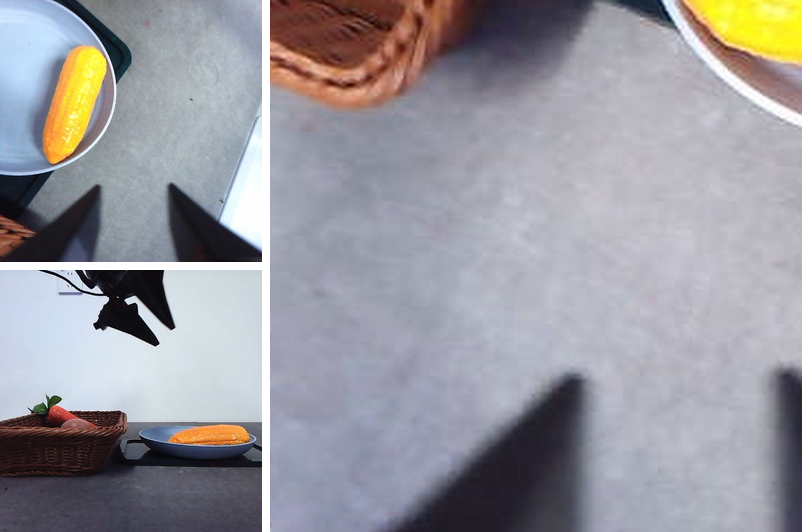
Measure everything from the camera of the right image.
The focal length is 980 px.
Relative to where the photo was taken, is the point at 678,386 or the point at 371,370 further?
the point at 371,370

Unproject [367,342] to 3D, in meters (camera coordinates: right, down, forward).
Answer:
(-0.063, 0.028, 0.395)

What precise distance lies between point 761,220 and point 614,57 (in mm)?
83

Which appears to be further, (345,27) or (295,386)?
(295,386)

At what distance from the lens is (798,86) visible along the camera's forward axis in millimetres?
305

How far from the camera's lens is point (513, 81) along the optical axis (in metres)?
0.37

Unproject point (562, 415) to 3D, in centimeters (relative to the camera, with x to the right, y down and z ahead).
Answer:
(0.3, 1.6, 10.9)

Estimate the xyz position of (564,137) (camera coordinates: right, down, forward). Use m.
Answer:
(0.010, -0.047, 0.361)

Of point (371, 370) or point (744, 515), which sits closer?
point (744, 515)

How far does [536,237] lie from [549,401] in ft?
0.83

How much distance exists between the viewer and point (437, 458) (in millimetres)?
375

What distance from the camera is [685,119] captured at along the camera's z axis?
339 millimetres

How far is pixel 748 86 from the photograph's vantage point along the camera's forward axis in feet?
0.98

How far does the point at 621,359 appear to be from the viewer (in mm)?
343

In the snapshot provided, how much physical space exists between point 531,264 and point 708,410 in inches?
3.31

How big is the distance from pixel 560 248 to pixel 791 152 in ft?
0.30

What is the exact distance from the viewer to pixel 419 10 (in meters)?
0.32

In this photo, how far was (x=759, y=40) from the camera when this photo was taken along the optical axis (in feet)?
0.97

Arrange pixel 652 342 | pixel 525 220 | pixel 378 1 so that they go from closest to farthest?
pixel 652 342, pixel 525 220, pixel 378 1

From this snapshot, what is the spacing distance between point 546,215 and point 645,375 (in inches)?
2.71

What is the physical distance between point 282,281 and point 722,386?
0.19 meters

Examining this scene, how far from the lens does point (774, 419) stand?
10.4cm

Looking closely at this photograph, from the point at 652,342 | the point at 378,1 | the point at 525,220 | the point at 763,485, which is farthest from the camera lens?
the point at 378,1
